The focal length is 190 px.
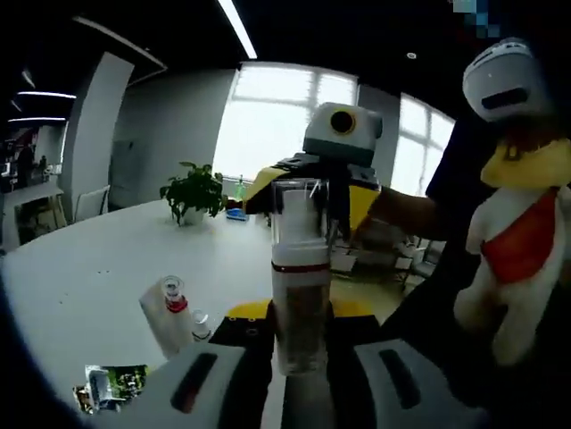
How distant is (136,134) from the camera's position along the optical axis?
2223mm

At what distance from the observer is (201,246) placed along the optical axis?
0.751m

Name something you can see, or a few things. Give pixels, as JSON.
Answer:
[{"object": "clear-capped pump bottle", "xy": [300, 277]}, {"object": "white bench", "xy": [80, 277]}, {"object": "small packet", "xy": [111, 384]}]

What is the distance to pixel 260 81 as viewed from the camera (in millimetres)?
2170

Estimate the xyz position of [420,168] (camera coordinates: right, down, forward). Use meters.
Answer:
(1.983, -0.690, 2.278)

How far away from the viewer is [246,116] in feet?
7.531

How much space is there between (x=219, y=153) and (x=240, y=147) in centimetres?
31.0

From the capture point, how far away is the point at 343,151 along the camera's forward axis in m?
0.185

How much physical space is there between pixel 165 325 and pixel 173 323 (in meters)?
0.029

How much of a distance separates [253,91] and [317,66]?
961mm

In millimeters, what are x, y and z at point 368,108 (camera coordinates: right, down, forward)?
(1098, -1453, 2135)

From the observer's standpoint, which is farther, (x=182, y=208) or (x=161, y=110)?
(x=161, y=110)

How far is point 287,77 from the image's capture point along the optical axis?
2139mm

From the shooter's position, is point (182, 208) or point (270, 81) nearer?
point (182, 208)

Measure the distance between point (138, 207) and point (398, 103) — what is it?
327.6cm

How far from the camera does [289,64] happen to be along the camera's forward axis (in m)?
2.033

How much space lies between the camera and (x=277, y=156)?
7.903ft

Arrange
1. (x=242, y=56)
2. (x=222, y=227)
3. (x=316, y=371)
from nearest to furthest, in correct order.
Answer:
(x=316, y=371)
(x=222, y=227)
(x=242, y=56)
